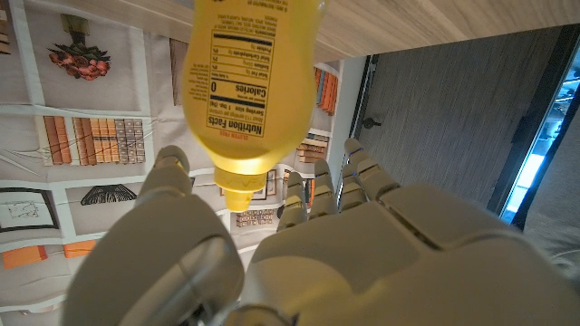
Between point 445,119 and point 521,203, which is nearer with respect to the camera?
point 521,203

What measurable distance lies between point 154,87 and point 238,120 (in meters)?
0.51

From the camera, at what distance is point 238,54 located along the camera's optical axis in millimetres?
115

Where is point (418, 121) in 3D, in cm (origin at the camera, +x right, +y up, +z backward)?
(90.0, 28.8, -136.9)

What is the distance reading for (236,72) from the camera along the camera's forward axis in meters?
0.12

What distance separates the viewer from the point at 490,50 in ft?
3.47

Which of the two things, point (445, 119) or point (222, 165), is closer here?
point (222, 165)

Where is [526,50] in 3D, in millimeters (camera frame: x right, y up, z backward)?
(1139, 513, -957)

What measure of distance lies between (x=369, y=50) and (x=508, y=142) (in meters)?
1.21

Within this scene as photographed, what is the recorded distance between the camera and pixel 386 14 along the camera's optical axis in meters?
0.22

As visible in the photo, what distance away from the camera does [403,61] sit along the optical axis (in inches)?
56.94

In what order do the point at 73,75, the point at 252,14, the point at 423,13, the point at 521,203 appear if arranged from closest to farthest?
the point at 252,14
the point at 423,13
the point at 73,75
the point at 521,203

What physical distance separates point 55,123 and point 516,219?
1791mm

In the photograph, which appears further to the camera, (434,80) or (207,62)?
(434,80)

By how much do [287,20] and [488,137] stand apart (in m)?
1.45

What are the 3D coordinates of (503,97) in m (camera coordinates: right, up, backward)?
(1.108, 0.330, -1.026)

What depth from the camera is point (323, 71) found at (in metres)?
0.67

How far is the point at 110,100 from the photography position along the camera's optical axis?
472 millimetres

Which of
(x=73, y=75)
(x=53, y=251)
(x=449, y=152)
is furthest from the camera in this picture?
(x=449, y=152)

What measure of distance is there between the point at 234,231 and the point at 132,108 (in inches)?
18.01

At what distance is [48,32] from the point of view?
0.40 metres

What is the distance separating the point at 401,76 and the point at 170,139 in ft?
5.14

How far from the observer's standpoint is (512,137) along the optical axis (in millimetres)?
1003
